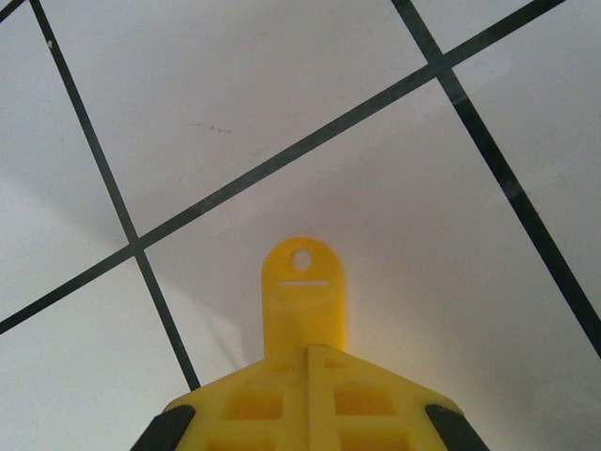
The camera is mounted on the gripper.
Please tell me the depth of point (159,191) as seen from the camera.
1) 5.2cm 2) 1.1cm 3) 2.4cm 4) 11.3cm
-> 4)
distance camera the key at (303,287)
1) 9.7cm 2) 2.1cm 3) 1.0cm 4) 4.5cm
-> 1)
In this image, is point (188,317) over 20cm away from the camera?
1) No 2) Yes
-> 1)
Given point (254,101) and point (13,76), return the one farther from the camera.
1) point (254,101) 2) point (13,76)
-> 2)
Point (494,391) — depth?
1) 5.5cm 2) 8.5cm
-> 2)
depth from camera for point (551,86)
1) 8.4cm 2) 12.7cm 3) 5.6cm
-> 1)
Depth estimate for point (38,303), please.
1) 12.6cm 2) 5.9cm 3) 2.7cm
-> 1)
